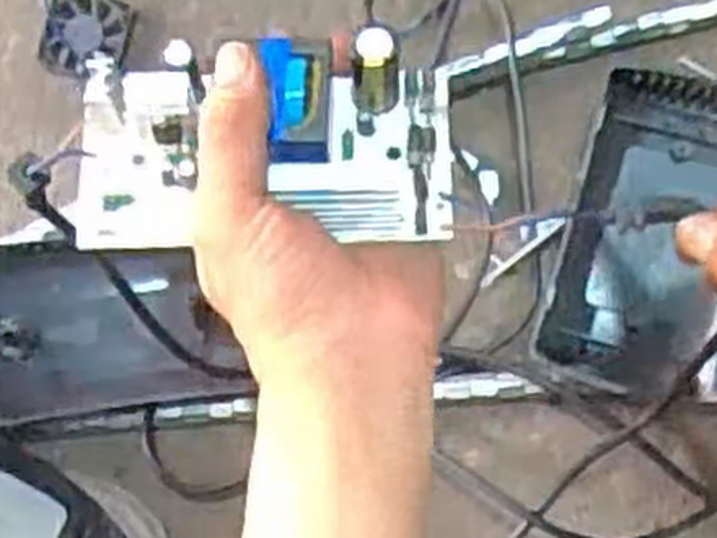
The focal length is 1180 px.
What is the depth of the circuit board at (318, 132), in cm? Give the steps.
Opposite edges: (79, 143), (451, 131)
Actual span ≈ 13.4 cm
Span in pixels = sqrt((451 - 79)^2 + (143 - 131)^2) = 372 px
Depth = focal length * actual span / span in pixels = 1180 * 13.4 / 372 = 42.5 cm
